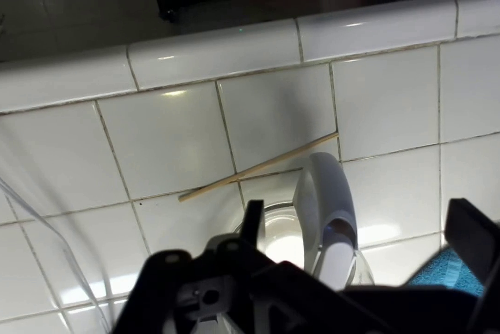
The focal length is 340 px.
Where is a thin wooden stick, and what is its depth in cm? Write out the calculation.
Location: (289, 154)
Endpoints: (179, 200), (338, 134)
Span in pixels = √((338 - 179)² + (200 - 134)²) = 172 px
Actual span ≈ 18.1 cm
Distance = focal length · actual span / span in pixels = 340 · 18.1 / 172 = 35.8 cm
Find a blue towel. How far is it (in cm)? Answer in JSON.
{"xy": [446, 272], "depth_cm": 41.7}
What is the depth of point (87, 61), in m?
0.307
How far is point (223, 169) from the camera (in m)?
0.353
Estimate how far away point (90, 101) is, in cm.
31.8
